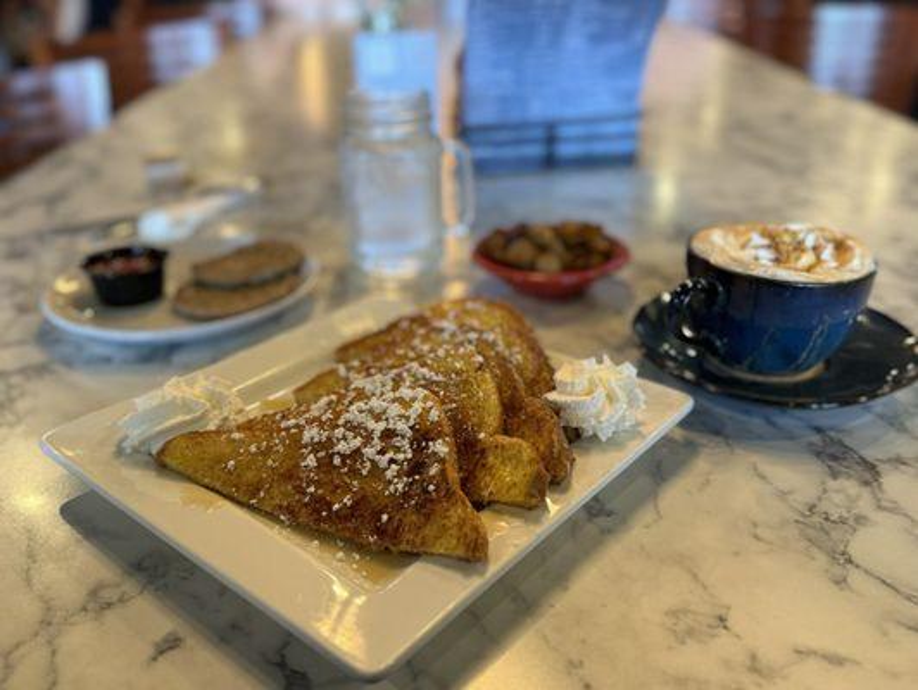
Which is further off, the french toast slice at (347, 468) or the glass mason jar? I'd go with the glass mason jar.
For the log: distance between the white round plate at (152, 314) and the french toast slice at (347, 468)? Somewhere around 27.6 centimeters.
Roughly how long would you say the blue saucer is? Best guess, 15.5 centimeters.
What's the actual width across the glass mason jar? Somewhere near 9.2 centimeters.
